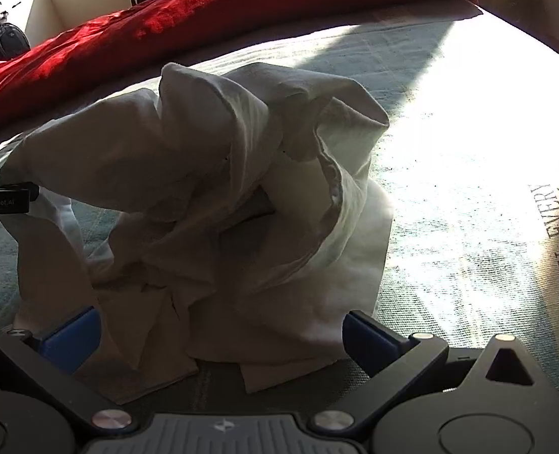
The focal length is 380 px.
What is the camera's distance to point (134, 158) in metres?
0.201

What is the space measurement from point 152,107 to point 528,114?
0.359 metres

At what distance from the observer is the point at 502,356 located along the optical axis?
0.079m

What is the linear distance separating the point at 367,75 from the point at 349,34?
0.203 meters

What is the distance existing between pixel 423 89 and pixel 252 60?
305mm

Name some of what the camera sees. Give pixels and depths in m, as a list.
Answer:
- green checked bedspread (479, 90): 0.371 m

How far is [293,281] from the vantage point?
18.8cm

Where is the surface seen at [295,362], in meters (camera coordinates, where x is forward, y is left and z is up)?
(0.197, -0.010, -0.074)

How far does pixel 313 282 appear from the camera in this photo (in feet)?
0.627

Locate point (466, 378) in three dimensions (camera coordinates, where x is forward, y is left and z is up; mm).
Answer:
(69, -41, -32)

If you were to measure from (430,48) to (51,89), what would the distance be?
2.806ft

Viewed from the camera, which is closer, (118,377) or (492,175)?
(118,377)

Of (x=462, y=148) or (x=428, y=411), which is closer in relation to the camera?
(x=428, y=411)

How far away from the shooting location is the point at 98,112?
200 mm

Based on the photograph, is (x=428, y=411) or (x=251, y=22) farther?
(x=251, y=22)

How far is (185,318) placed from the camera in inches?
8.53

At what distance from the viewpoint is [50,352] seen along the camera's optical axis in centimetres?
8.6

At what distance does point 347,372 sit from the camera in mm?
192
